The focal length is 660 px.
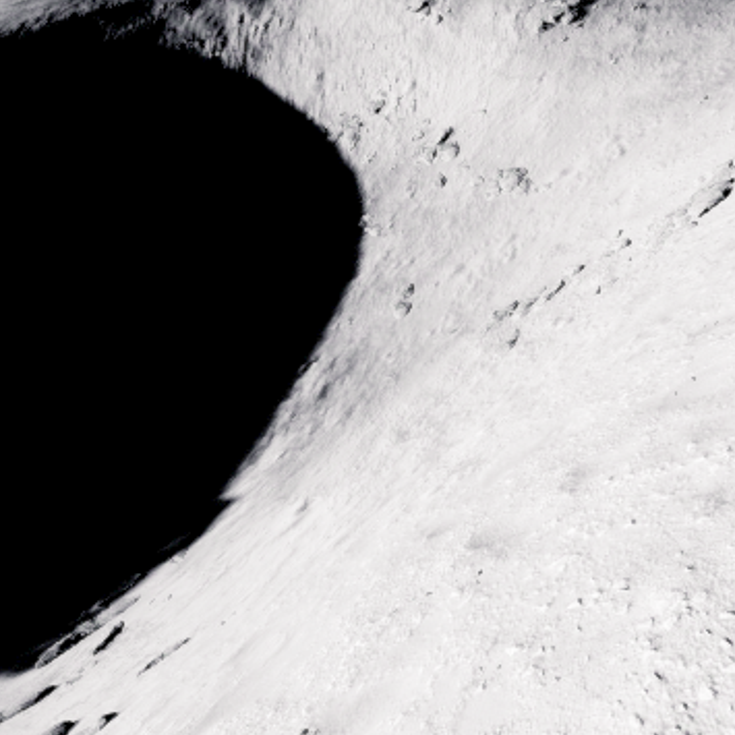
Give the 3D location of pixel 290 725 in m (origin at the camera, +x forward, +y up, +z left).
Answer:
(5.76, -2.75, 0.53)

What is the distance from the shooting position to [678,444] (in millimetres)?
5078

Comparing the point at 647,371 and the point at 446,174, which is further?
the point at 446,174

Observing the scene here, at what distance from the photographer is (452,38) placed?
169 ft

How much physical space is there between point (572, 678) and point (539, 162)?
38.3 meters

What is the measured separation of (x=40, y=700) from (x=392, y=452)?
9654 millimetres

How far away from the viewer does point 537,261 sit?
28.3m

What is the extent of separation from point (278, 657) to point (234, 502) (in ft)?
55.4

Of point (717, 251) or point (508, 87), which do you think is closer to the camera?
point (717, 251)

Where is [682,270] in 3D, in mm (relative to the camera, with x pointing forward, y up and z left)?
(13093, 2061, -6692)

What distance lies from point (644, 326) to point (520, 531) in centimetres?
657

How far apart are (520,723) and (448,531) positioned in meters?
4.75

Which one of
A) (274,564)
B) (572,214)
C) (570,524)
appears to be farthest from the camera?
(572,214)

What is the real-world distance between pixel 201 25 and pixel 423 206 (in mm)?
36656

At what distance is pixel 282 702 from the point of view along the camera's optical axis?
6.51 m

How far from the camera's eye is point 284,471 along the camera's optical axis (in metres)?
25.1

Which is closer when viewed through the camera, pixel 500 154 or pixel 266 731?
pixel 266 731

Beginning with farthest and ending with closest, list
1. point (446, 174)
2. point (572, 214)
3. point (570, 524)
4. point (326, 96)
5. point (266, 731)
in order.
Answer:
point (326, 96) > point (446, 174) > point (572, 214) > point (266, 731) > point (570, 524)

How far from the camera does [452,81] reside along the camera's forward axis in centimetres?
4979

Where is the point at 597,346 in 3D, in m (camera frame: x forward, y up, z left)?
(12.76, 0.43, -4.61)

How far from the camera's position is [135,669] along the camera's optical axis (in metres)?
14.9

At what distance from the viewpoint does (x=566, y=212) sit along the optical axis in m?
30.9

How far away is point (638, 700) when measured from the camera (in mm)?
2813
